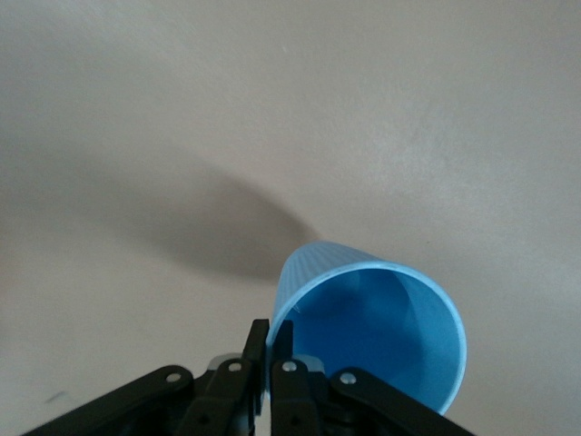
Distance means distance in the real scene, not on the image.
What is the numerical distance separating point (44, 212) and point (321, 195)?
0.198m

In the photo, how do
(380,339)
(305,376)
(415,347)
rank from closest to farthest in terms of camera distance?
(305,376) → (415,347) → (380,339)

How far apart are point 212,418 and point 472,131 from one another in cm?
26.3

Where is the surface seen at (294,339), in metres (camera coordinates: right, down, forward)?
(0.001, 0.072, 0.217)

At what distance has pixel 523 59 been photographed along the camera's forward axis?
0.830ft

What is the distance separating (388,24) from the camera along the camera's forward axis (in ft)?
0.774

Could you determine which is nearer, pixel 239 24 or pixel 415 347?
pixel 415 347

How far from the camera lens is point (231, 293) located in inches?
11.01

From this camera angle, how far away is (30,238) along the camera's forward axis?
0.819 ft

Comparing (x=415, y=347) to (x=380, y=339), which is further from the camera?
(x=380, y=339)

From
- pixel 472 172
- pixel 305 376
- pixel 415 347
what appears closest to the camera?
pixel 305 376

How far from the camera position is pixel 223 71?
0.233 metres

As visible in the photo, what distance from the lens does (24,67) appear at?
0.219m

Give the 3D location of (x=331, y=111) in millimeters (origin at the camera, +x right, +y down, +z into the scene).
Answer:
(27, -78, 248)

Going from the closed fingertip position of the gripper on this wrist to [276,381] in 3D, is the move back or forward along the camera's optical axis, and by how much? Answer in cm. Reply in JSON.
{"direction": "back", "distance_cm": 5.5}

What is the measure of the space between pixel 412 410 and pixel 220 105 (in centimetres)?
21.1

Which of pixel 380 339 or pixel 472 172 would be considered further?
pixel 472 172

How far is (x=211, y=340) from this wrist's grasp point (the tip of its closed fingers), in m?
0.142

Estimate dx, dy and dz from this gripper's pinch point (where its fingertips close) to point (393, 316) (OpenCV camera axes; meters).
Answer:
(0.067, -0.009, 0.034)

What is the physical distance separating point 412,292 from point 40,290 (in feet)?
0.866

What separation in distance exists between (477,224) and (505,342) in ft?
0.416

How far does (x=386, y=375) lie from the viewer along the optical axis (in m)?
0.174

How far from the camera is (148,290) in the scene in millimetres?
271

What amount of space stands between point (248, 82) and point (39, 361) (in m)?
0.271

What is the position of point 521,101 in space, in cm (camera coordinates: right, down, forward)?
(17.1, -9.1, 26.2)

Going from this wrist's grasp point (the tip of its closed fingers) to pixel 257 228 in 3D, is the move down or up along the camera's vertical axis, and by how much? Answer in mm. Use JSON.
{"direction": "up", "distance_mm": 57}

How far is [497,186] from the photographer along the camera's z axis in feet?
0.918
